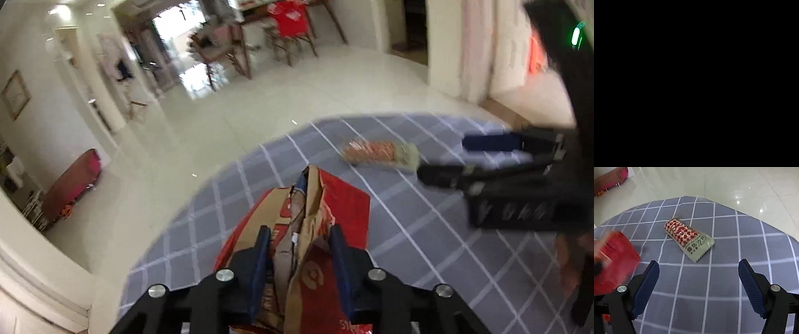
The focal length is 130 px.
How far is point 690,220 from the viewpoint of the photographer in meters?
0.191

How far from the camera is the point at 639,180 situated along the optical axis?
82.88 inches

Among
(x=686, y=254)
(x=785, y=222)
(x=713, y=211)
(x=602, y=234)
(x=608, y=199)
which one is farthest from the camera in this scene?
(x=608, y=199)

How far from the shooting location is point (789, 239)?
13.4 cm

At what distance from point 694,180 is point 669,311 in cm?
176.4

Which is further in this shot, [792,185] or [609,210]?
[609,210]

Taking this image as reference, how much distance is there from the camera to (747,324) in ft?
0.337

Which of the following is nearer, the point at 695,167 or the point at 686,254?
the point at 686,254

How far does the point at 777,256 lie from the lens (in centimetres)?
12.9

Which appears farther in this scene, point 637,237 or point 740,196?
point 740,196

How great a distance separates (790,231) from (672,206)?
1.034 m

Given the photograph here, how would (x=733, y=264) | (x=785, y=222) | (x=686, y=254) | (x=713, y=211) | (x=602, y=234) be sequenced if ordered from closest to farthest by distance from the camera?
(x=733, y=264) → (x=686, y=254) → (x=713, y=211) → (x=602, y=234) → (x=785, y=222)

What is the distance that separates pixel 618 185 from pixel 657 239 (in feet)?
9.775

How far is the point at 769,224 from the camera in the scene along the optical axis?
38.22 inches

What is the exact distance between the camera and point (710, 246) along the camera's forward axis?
15.7cm

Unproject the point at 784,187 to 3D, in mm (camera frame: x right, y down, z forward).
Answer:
(1013, -673, 1176)

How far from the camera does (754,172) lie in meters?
1.441

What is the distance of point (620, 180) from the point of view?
2167mm

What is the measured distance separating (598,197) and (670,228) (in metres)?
3.217

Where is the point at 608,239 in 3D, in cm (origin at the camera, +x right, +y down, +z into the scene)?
(-10.8, -0.8, 14.0)

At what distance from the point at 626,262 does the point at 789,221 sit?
1.195 m

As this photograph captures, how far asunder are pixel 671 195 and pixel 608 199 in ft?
4.876

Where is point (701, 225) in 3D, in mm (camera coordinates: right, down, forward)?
(6, -34, 180)
